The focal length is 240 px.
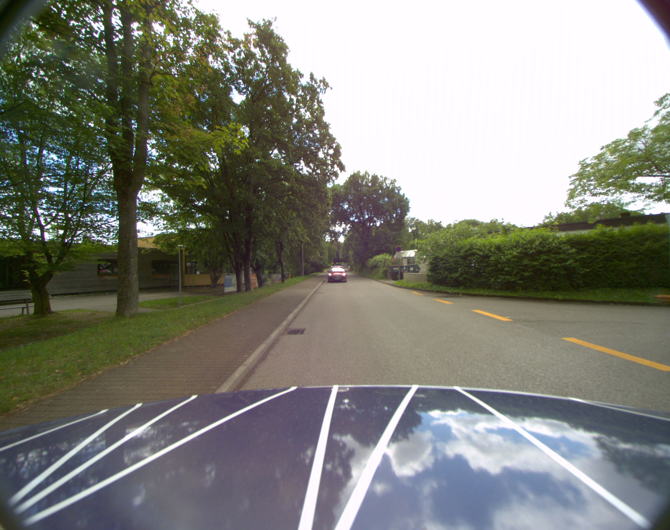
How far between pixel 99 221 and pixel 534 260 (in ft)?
66.3

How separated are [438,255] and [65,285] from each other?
86.8 ft

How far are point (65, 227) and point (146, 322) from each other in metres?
9.47

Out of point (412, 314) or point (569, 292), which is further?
point (569, 292)

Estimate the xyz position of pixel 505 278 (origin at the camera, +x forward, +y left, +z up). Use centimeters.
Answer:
(1075, -775, -49)

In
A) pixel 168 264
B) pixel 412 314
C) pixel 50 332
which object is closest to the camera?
pixel 412 314

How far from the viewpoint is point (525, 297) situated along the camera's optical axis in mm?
10027

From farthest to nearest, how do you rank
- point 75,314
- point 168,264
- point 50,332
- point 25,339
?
point 168,264
point 75,314
point 50,332
point 25,339

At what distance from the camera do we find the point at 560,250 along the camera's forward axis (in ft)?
31.4

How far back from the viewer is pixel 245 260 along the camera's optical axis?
503 inches

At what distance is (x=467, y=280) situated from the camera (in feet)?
40.5

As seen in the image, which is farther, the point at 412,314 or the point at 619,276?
the point at 619,276

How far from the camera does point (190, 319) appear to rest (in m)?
6.67

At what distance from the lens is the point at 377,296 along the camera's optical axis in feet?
40.9

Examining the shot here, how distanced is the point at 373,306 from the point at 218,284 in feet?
72.5

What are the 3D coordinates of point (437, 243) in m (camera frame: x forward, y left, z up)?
(14.46, -6.24, 1.48)

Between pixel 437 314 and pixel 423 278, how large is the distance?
796 cm

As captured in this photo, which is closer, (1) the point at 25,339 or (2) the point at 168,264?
(1) the point at 25,339

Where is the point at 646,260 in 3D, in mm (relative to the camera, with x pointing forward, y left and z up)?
(8584, -11299, 240)

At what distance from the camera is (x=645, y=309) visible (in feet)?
25.4

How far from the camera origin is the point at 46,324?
10020 millimetres

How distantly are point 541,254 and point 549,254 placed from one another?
0.25 m

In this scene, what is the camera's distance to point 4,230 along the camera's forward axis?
9.91 m
